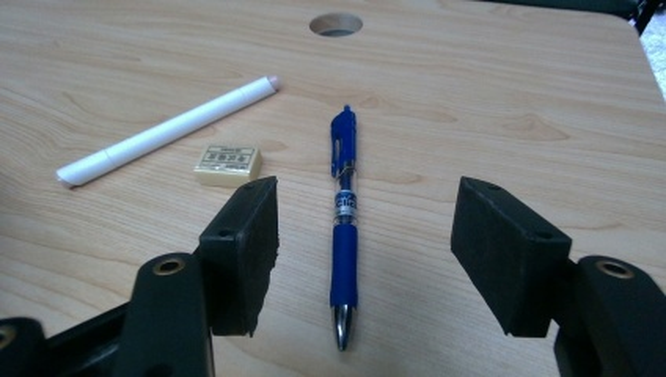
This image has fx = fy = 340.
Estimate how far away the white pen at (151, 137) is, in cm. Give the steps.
Actual size: about 14.4 cm
Endpoints: (59, 182), (276, 78)
Size in the image = sqrt((276 - 59)^2 + (182 - 78)^2) = 241 px
Depth = focal length * actual size / size in the image = 340 * 14.4 / 241 = 20.3 cm
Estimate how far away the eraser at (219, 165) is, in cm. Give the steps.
Actual size: about 3.4 cm
Endpoints: (197, 164), (260, 167)
Size in the image = sqrt((260 - 197)^2 + (167 - 164)^2) = 63 px
Depth = focal length * actual size / size in the image = 340 * 3.4 / 63 = 18.3 cm
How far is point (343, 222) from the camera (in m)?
0.164
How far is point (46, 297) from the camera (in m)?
0.154
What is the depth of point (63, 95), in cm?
25.9
